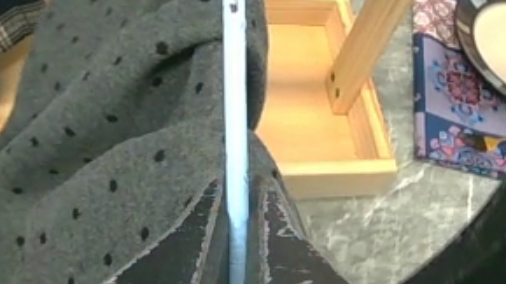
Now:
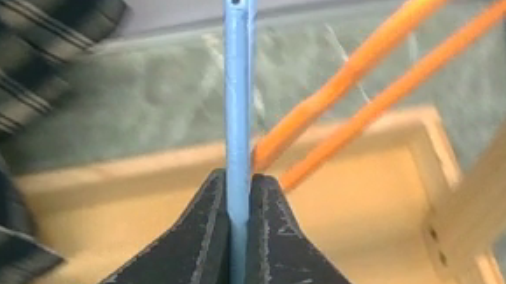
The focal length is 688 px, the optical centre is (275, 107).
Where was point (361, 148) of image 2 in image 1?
[287, 19]
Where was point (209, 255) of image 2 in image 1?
on the gripper
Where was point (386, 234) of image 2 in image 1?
[298, 78]
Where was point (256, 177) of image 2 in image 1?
on the gripper
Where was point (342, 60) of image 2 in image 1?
out of view
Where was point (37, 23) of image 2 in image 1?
out of view
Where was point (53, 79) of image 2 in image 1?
out of view
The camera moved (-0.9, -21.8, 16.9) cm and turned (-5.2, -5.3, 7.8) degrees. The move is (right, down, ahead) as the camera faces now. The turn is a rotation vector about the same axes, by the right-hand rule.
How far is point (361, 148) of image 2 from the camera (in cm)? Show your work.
Same point in image 1: (287, 19)
Lens distortion: small
With the camera's turn undone = (287, 19) rotated by (5.2, 5.3, -7.8) degrees = (335, -51)
Shift in y = -51 - 148 = -199 px
Pixels from centre = -51 - 107 = -158 px
Depth = (focal length * move down - pixels from centre * move ahead) / shift = (688 * (-21.8) - (-158) * 16.9) / (-199) = (-14998.4 - (-2670.2)) / (-199) = -12328.2 / (-199) = 62.0 cm
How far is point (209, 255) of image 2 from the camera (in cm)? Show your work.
Same point in image 1: it moves with the camera, so can't triangulate
Estimated depth ≈ 9.6 cm
